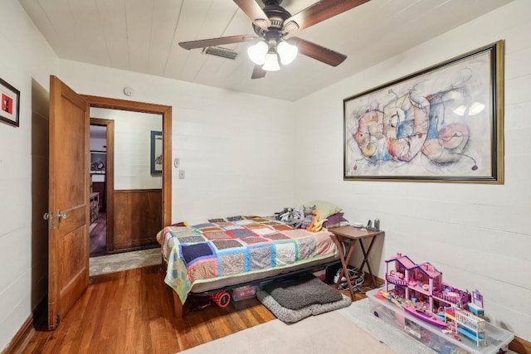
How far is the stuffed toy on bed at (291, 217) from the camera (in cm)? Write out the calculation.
Edges: (276, 217), (304, 217)
Physical span ≈ 37.9 cm
Apparent span = 304 − 276 = 28 px
Focal length ≈ 240 px
Depth = focal length × physical span ÷ apparent span = 240 × 37.9 ÷ 28 = 324.9 cm
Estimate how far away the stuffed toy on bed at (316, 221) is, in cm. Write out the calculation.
Edges: (318, 210), (311, 231)
Physical span ≈ 26.4 cm
Apparent span = √((318 − 311)² + (231 − 210)²) = 22 px
Depth = focal length × physical span ÷ apparent span = 240 × 26.4 ÷ 22 = 288.0 cm
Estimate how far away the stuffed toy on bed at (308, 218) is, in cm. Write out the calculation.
Edges: (308, 206), (306, 228)
Physical span ≈ 28.5 cm
Apparent span = √((308 − 306)² + (228 − 206)²) = 22 px
Depth = focal length × physical span ÷ apparent span = 240 × 28.5 ÷ 22 = 310.9 cm
